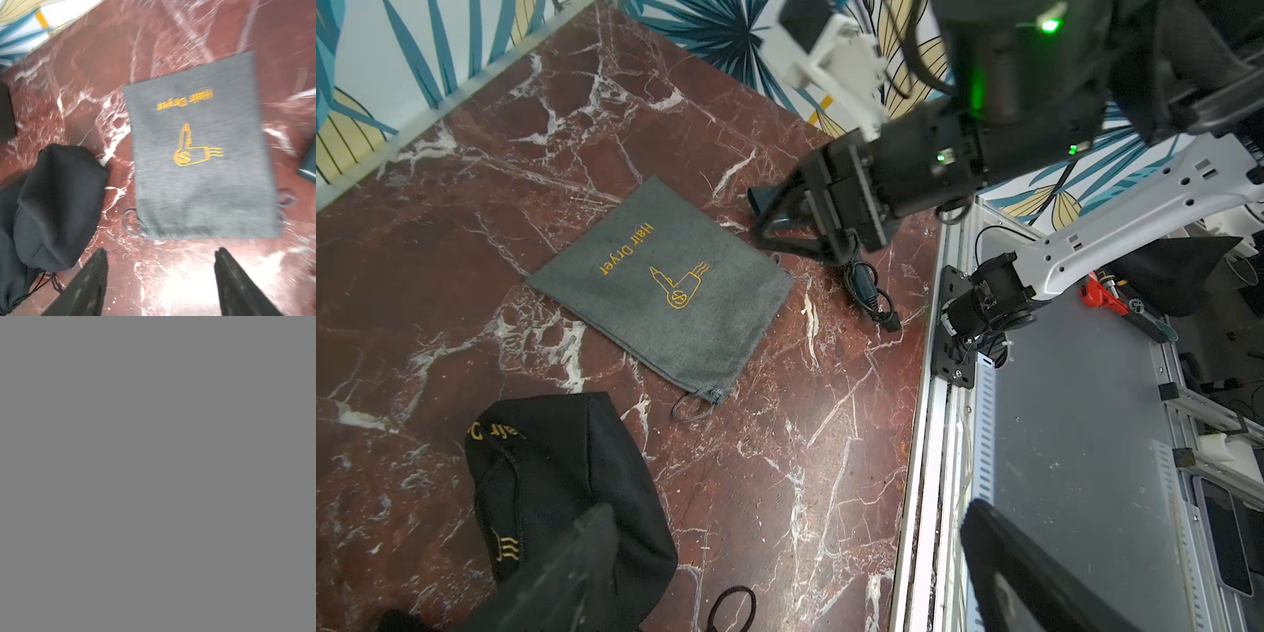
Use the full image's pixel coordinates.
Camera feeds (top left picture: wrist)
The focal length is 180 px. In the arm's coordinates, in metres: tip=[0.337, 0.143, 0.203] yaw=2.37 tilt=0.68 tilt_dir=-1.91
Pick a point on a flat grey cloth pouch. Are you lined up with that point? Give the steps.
Flat grey cloth pouch: pixel (201, 147)
Where the gripper would land if lowered straight down: (200, 210)
Offset right in the picture ≈ 0.004 m
Offset up in the picture ≈ 0.089 m
Picture right, in the arm's axes = (cos(yaw), sin(yaw)) = (cos(2.37), sin(2.37)) = (-0.717, 0.697)
Picture up, in the arm's axes = (-sin(yaw), cos(yaw)) = (-0.697, -0.717)
Move = offset right * picture right + offset up * picture up = 0.004 * (-0.717, 0.697) + 0.089 * (-0.697, -0.717) = (-0.065, -0.061) m
Target = tip + move = (0.337, 0.143) + (-0.065, -0.061) = (0.272, 0.082) m
Length of the move = sqrt((-0.065)^2 + (-0.061)^2) = 0.089 m
Lined up (within 0.02 m)? 0.089 >= 0.02, so no
